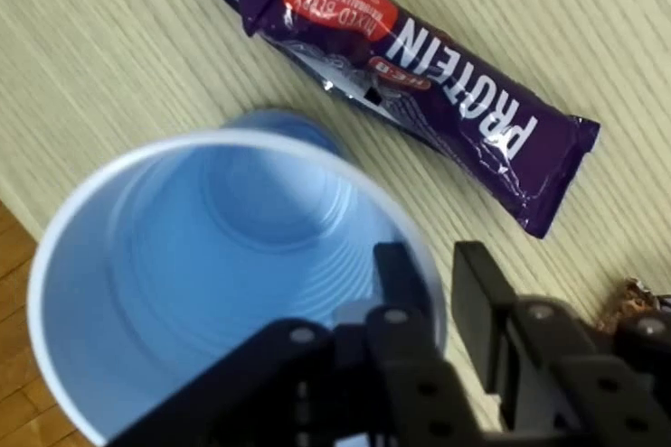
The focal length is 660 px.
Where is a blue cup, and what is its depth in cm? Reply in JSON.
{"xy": [211, 239], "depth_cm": 24.8}
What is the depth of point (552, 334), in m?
0.12
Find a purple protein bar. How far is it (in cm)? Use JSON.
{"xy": [380, 57], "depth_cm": 20.9}
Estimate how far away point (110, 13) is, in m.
0.26
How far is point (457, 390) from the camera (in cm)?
9.8
